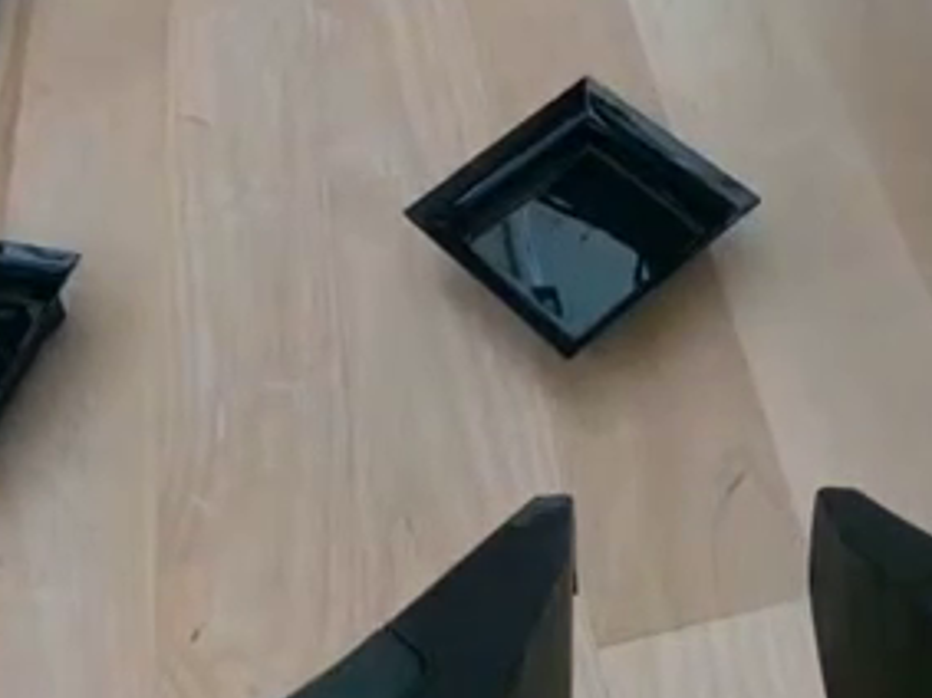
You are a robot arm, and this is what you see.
How wide does the hand have to open to take the square plate?
Looks like 2.4 inches.
Please report the distance between the lens and the square plate.
Roughly 10.7 inches.
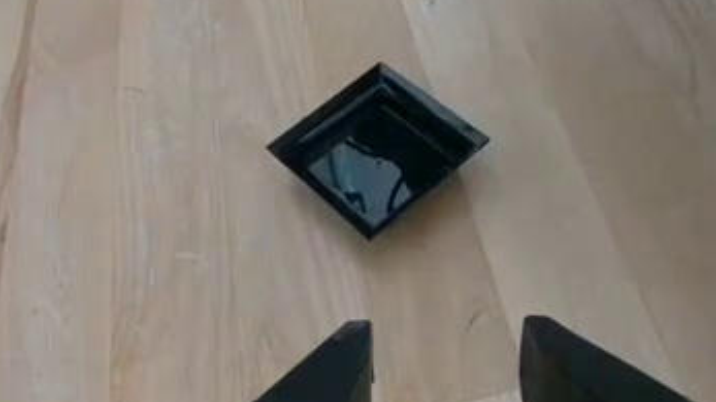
How wide does the hand have to open to take the small square plate?
Looks like 2.4 inches.
Please report the distance between the lens and the small square plate.
Roughly 10.5 inches.
